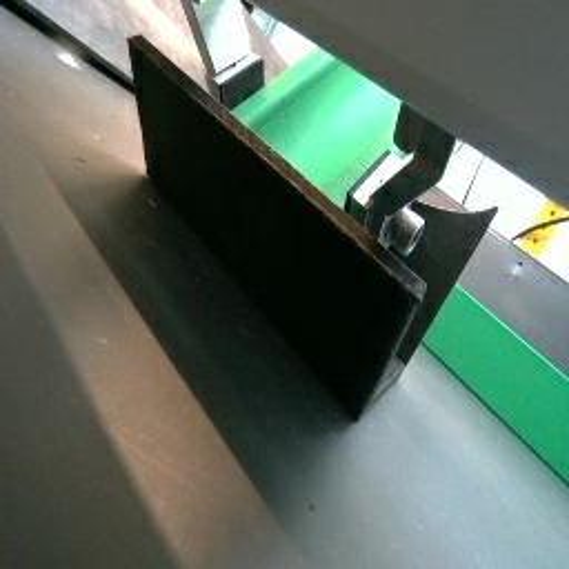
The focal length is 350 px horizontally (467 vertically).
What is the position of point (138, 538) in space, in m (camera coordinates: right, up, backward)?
(-0.017, -0.023, -0.042)

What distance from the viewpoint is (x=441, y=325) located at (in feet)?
1.017

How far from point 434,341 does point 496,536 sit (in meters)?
0.216

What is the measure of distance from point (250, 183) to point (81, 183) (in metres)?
0.053

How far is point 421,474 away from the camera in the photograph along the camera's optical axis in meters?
0.108

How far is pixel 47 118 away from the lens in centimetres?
12.8

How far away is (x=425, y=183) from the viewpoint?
3.65 inches

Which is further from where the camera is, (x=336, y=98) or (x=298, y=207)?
(x=336, y=98)

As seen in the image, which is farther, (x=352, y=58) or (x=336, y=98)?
(x=336, y=98)

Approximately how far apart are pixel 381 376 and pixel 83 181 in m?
0.100

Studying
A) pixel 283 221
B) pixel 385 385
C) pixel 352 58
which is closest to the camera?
pixel 352 58

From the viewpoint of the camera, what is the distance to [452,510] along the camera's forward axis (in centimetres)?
10.4

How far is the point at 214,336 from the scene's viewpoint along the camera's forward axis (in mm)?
90

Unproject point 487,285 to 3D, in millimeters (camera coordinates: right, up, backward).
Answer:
(321, -1, -527)

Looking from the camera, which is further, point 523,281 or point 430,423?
point 523,281

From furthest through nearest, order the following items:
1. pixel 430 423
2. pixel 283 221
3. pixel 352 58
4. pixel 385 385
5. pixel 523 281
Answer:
pixel 523 281 > pixel 430 423 > pixel 385 385 > pixel 283 221 > pixel 352 58

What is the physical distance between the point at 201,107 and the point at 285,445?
78mm

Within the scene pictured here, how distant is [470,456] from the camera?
156 millimetres

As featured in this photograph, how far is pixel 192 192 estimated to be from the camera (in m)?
0.128

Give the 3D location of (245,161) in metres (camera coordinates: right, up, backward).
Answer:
(-0.009, 0.027, -0.100)

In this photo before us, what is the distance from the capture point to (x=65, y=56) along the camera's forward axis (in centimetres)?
23.8

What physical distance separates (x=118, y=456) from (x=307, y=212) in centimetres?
6.0

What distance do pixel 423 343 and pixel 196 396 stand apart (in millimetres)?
291
